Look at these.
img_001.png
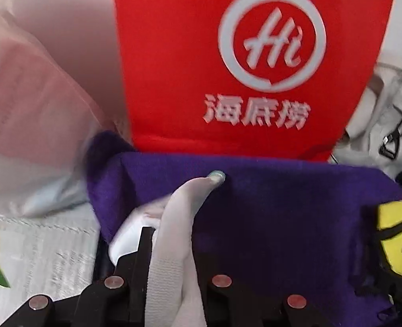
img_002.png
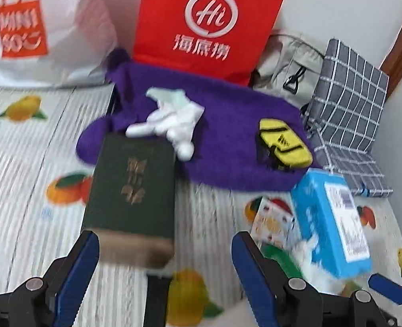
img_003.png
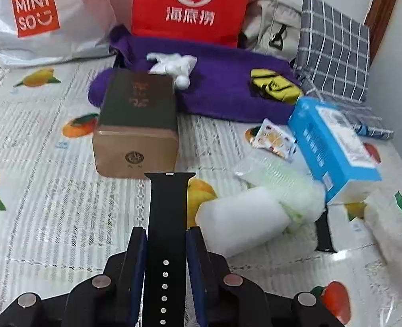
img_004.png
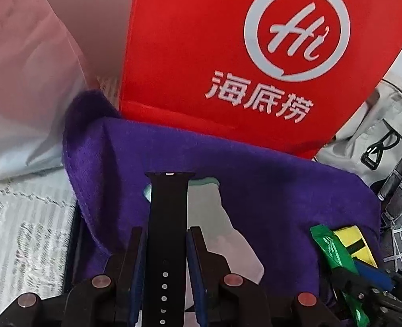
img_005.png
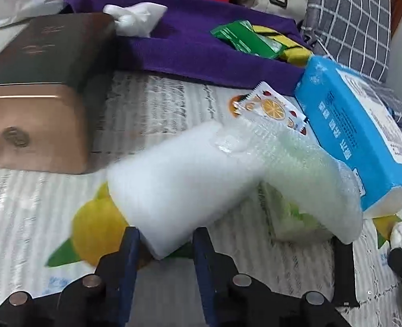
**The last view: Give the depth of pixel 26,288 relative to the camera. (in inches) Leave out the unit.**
3.5

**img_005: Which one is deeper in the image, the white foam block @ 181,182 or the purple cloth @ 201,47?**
purple cloth

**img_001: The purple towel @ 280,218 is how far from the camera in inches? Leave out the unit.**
9.3

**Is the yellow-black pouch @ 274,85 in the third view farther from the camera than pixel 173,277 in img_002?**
yes

